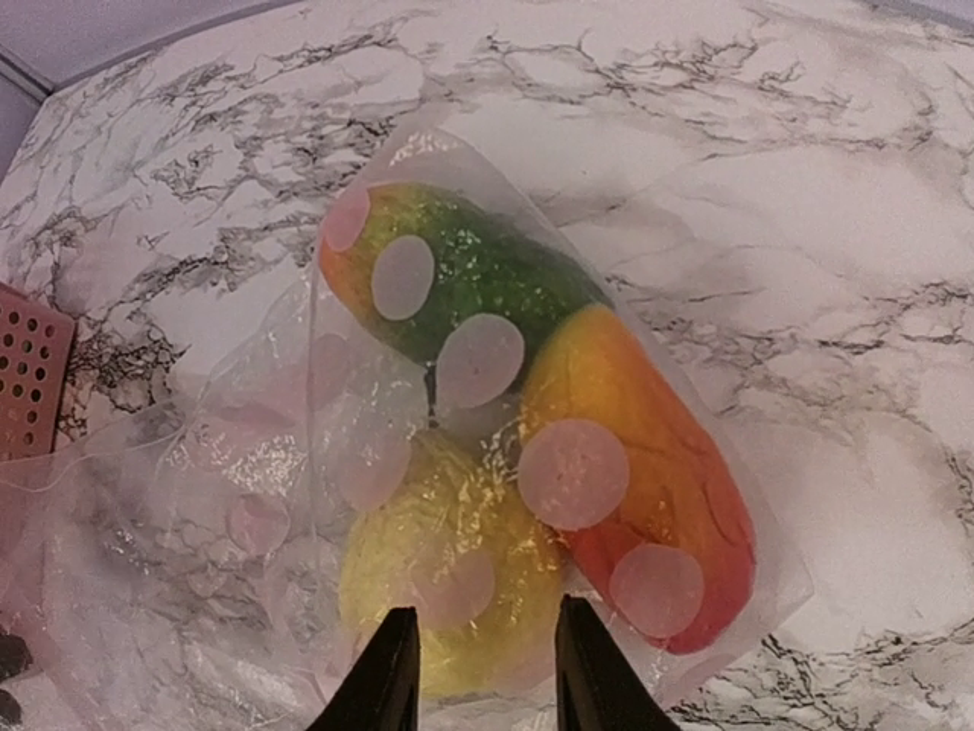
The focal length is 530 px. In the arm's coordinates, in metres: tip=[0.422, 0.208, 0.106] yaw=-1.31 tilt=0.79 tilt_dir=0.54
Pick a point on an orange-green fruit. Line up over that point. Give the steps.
Orange-green fruit: at (594, 373)
Spot straight below the gripper: (517, 600)
Offset right in the image ≈ 0.021 m
Offset up in the image ≈ 0.055 m
Image right, in the arm's axes = (cos(yaw), sin(yaw)) = (cos(-1.31), sin(-1.31)) = (0.258, -0.966)
Image up, in the arm's axes = (-sin(yaw), cos(yaw)) = (0.966, 0.258)
Move = offset right × image right + offset up × image up = 0.021 × (0.258, -0.966) + 0.055 × (0.966, 0.258) = (0.059, -0.006) m
Goal = tip + move = (0.422, 0.208) + (0.059, -0.006) = (0.481, 0.202) m
Length of the move = √(0.059² + (-0.006)²) = 0.059 m
Lined up already (within 0.02 m)? 0.059 ≥ 0.02, so no
